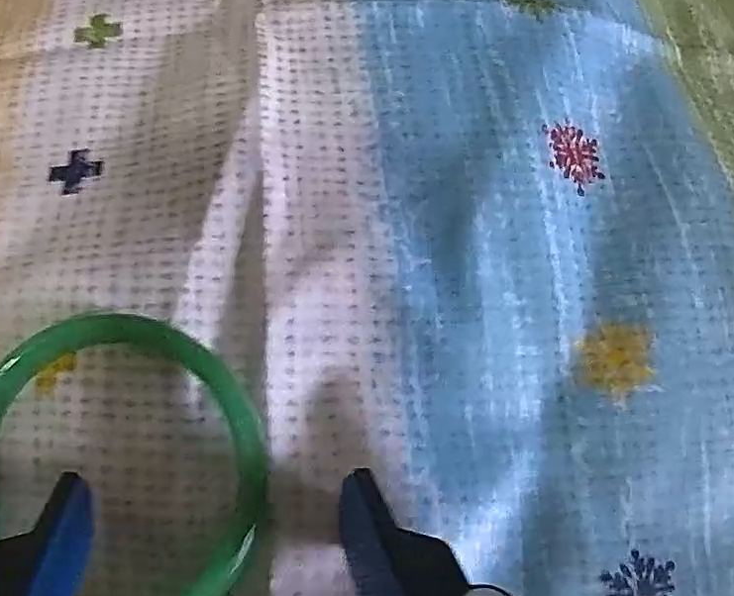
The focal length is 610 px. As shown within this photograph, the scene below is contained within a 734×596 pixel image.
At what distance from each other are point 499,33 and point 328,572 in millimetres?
165

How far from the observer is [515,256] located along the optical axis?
153mm

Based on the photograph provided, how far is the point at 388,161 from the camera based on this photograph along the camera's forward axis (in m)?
0.158

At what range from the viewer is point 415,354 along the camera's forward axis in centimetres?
14.0

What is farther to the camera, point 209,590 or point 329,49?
point 329,49

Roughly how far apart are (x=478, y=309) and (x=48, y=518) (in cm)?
10.5

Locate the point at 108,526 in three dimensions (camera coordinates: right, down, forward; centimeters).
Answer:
(-5.4, 4.9, 11.6)

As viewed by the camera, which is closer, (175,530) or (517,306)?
(175,530)

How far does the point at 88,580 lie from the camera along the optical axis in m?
0.111

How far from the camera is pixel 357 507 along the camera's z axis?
111mm

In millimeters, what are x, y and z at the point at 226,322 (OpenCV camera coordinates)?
(-32, 5, 137)

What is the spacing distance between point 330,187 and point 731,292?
121 millimetres

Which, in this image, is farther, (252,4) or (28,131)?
(252,4)

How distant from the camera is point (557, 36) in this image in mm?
186

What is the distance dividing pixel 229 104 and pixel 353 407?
3.56 inches

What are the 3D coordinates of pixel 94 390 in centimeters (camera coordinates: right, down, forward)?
(-6.1, 2.1, 12.7)

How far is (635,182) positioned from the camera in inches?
6.59

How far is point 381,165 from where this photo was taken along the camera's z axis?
0.517ft

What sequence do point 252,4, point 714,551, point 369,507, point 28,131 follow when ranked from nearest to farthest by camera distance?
point 369,507, point 714,551, point 28,131, point 252,4

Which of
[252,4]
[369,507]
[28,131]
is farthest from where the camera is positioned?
[252,4]

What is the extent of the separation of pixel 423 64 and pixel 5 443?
0.154 m

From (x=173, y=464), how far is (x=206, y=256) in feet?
0.164

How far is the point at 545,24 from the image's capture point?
0.188 m
